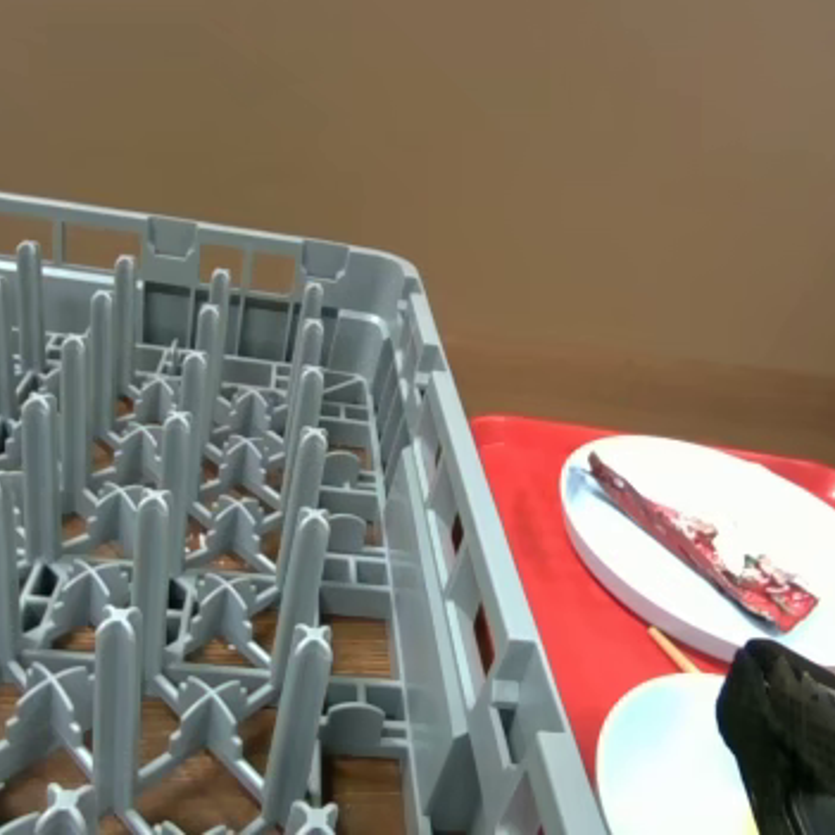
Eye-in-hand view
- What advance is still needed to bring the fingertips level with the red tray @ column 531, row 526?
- 11.1 in
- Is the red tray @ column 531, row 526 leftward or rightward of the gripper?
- right
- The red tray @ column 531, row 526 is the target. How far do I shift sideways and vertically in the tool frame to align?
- right: 3.8 in and down: 6.8 in
